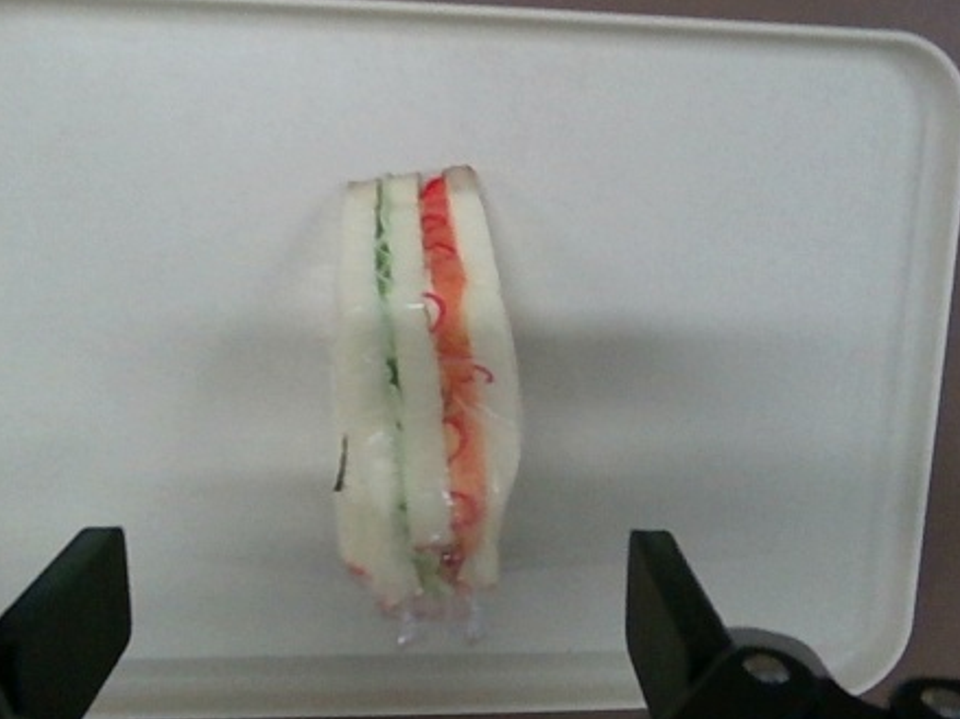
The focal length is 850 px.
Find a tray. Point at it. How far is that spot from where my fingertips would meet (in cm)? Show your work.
Where the fingertips would meet: pixel (385, 543), depth ≈ 16.3 cm
Tray: pixel (727, 199), depth ≈ 31.7 cm
Forward = object depth - fingertip depth = 31.7 - 16.3 = 15.4 cm
Right of the fingertips ≈ 11.6 cm
Down from the fingertips ≈ -7.9 cm
Straight-line distance = √(forward² + right² + down²) = √(15.4² + 11.6² + (-7.9)²) = 20.8 cm
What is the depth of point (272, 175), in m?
0.30
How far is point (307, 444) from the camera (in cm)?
31.4
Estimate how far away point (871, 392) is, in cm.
33.2
